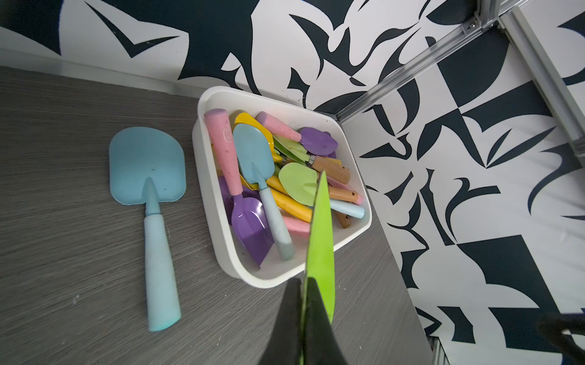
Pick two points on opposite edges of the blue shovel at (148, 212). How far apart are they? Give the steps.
Physical span ≈ 20.0 cm
Edge pixels: (146, 127), (152, 331)
Span in pixels = √((152 − 146)² + (331 − 127)²) = 204 px
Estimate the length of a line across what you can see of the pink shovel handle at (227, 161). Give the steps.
Physical span ≈ 10.3 cm
Edge pixels: (213, 108), (237, 195)
Span in pixels = √((237 − 213)² + (195 − 108)²) = 90 px
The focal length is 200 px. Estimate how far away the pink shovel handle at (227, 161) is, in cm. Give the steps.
Distance from the camera = focal length × physical span ÷ span in pixels = 200 × 10.3 ÷ 90 = 22.9 cm
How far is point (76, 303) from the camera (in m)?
0.171
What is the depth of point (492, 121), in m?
0.508
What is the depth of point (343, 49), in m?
0.436
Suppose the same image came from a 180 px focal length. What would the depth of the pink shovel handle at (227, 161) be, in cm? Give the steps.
Distance from the camera = focal length × physical span ÷ span in pixels = 180 × 10.3 ÷ 90 = 20.6 cm
